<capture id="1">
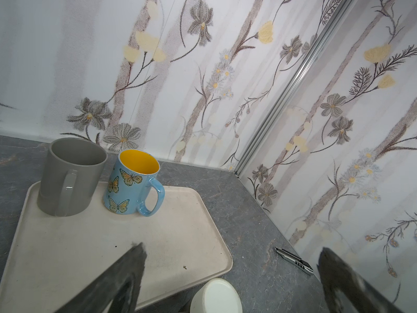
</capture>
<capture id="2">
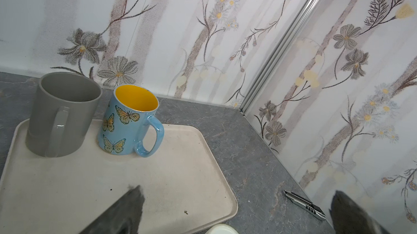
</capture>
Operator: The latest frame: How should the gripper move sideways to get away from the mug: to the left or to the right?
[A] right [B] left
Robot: A
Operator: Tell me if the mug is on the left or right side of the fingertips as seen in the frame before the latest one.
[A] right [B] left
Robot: B
